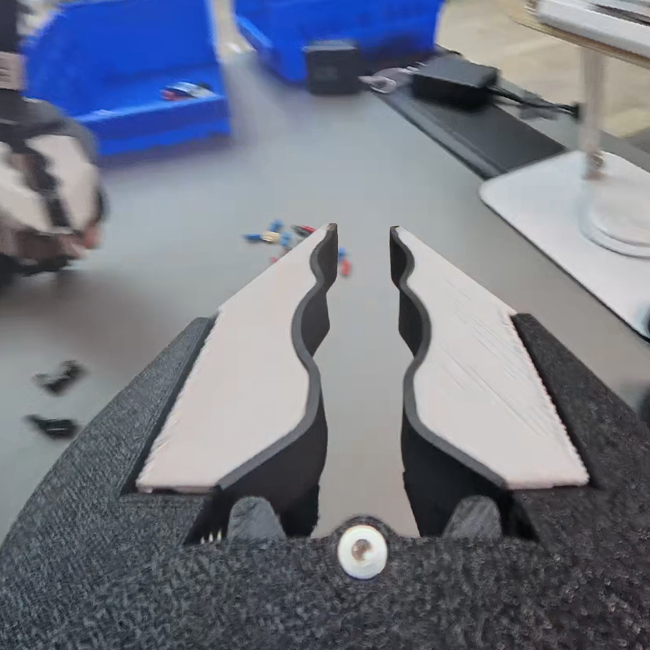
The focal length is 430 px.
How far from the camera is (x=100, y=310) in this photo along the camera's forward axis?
0.365 metres

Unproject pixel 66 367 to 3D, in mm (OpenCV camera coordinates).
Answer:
(-173, 24, 324)

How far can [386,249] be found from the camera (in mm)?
368

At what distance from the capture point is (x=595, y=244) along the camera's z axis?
1.092ft

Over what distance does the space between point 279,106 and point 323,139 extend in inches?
4.65

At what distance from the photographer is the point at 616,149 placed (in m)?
0.421

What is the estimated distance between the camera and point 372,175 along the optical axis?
1.445 ft

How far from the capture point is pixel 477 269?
339 millimetres

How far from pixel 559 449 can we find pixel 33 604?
72 millimetres

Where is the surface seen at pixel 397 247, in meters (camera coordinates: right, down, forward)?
(0.022, -0.024, 0.121)

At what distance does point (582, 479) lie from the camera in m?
0.063

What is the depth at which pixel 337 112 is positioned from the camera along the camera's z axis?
1.768ft

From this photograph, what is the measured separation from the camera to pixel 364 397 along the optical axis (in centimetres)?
28.5

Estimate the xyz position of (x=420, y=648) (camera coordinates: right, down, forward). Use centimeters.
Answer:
(1.0, 3.2, 4.8)
